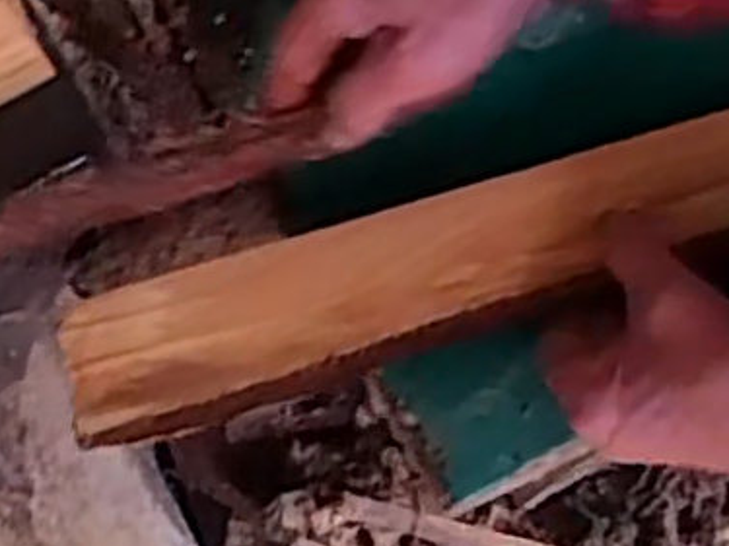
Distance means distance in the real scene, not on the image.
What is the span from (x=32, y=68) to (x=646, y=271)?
0.280 metres

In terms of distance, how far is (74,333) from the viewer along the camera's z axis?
0.550 meters

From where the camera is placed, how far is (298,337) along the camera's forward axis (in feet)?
1.767

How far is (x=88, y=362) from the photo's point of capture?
1.785ft

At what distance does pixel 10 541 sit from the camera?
647 mm

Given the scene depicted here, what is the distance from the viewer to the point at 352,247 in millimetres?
551

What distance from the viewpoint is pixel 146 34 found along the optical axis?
0.603 metres

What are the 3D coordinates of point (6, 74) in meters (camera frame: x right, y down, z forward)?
(-0.156, -0.087, 0.552)

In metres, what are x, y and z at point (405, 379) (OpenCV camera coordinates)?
(0.018, 0.047, 0.555)

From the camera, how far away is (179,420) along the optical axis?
0.533 m

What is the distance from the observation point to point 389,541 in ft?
4.155

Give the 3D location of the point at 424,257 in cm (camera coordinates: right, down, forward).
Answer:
(2.6, -0.7, 54.7)

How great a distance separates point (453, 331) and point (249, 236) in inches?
6.34

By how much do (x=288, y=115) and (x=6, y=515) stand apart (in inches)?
11.49

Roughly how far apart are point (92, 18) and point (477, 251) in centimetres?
21.8

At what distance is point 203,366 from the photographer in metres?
0.537
